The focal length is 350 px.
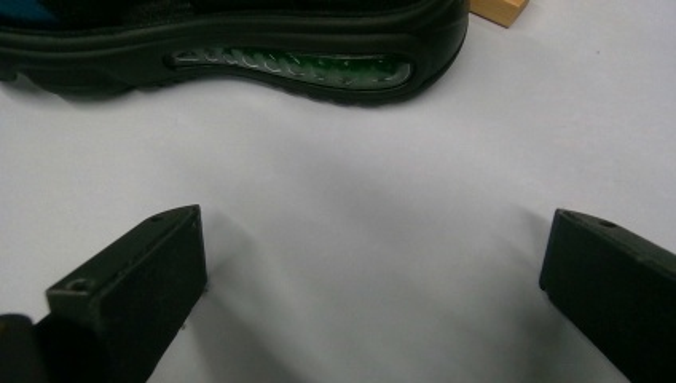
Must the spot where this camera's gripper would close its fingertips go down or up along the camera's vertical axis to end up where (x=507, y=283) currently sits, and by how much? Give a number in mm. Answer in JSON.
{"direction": "down", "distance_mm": 20}

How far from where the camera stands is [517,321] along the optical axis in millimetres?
97

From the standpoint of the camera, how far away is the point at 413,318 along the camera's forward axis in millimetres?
96

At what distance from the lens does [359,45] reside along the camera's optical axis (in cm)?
9.9

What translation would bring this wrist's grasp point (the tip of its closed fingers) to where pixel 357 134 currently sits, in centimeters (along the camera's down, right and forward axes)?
(-2.6, -0.2, 0.8)

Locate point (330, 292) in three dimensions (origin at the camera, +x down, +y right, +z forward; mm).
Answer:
(29, -2, 98)

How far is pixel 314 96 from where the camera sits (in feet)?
0.417

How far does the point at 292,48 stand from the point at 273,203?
48 mm

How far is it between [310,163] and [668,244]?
0.379 ft

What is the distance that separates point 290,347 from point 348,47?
0.277 feet

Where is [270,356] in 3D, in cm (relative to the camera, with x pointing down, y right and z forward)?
(4.3, -1.8, 9.0)

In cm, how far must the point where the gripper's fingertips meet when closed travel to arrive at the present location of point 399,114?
3.9

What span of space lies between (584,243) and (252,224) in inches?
3.34

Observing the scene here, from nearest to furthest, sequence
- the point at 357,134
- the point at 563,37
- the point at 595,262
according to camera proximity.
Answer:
1. the point at 595,262
2. the point at 357,134
3. the point at 563,37

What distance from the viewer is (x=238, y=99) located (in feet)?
0.412

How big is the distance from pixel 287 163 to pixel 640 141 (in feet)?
0.409

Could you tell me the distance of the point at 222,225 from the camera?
0.344 feet

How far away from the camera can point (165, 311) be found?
0.221 feet

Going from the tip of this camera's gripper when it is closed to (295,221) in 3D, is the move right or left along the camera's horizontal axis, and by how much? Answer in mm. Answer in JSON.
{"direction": "left", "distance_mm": 22}

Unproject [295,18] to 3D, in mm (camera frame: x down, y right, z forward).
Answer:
(-49, -12, 98)

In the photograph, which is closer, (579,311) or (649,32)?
(579,311)

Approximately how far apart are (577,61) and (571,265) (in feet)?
0.334

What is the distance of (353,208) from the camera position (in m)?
0.109

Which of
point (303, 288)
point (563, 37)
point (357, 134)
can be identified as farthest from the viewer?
point (563, 37)

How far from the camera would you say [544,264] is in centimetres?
9.1

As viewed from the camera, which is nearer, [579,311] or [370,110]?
[579,311]
